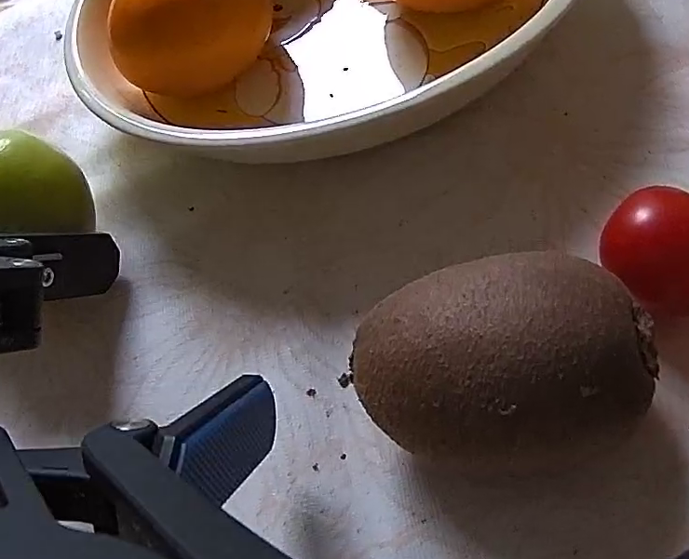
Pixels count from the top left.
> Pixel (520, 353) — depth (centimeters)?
That's 13.2 cm.
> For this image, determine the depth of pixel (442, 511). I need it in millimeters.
It's roughly 154 mm from the lens.
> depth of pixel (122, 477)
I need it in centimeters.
Approximately 8.2 cm.
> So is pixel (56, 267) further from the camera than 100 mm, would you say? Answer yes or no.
Yes.
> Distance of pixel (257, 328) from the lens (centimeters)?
The depth is 19.1 cm.
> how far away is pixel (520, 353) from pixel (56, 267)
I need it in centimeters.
12.3 cm or so.
